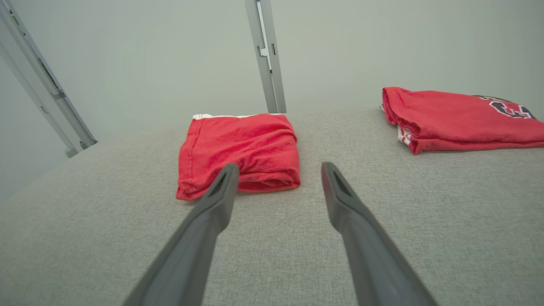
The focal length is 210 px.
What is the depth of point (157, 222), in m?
0.270
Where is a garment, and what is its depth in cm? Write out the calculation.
Position in the image: (248, 140)
Edge pixels: (179, 159), (296, 148)
Size in the image = √((296 - 179)² + (159 - 148)²) = 118 px
Actual size ≈ 16.3 cm
Depth = focal length × actual size / size in the image = 210 × 16.3 / 118 = 29.0 cm
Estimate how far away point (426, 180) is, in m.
0.245
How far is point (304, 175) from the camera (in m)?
0.287
